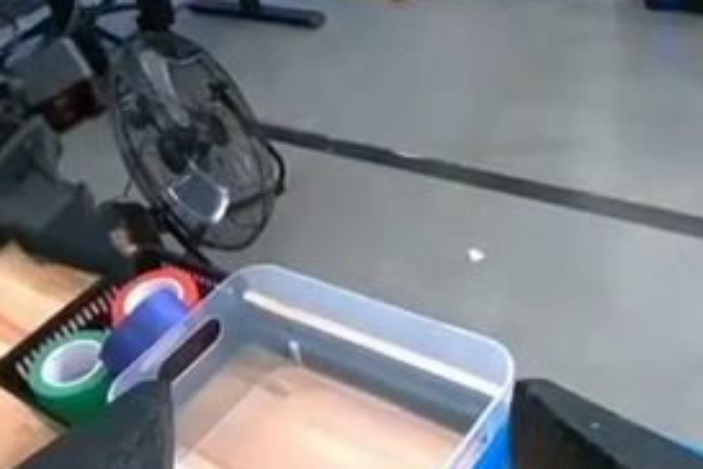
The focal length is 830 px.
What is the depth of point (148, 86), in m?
2.024
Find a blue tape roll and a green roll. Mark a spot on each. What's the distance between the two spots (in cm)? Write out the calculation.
Blue tape roll: pixel (160, 310), depth ≈ 55.9 cm
Green roll: pixel (68, 369), depth ≈ 54.6 cm
Difference in the image plane ≈ 7.1 cm
Depth difference = 55.9 - 54.6 = 1.3 cm
Total distance = sqrt(difference in the image plane^2 + depth difference^2) = sqrt(7.1^2 + 1.3^2) = 7.2 cm
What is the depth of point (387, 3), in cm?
338.5
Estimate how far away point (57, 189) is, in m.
0.457
